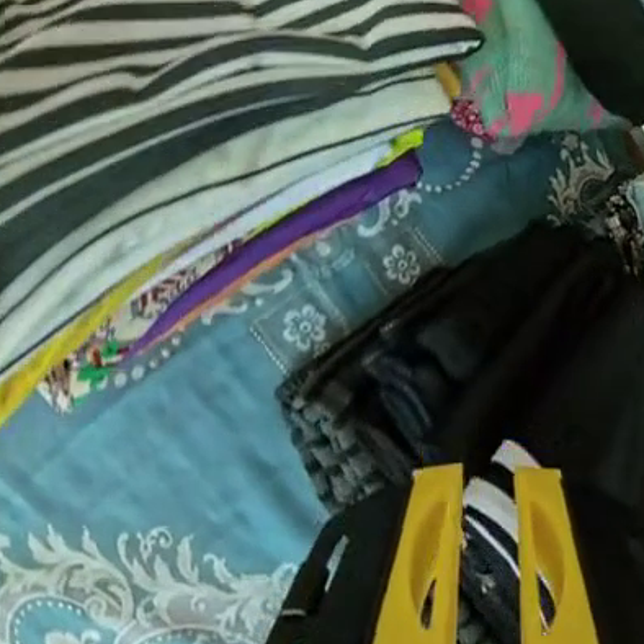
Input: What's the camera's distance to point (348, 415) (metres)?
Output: Depth: 0.371 m.
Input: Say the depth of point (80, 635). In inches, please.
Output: Roughly 15.1 in.
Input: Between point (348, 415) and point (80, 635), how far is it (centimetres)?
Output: approx 36.1 cm
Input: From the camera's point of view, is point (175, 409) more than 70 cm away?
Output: No
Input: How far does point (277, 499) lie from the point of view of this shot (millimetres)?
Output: It's about 461 mm away.
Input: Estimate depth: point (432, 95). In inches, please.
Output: The depth is 11.2 in.
